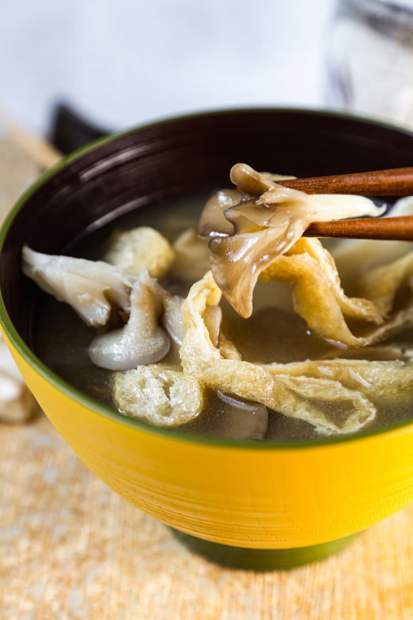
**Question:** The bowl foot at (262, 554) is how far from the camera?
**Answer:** Looks like 28.2 centimetres.

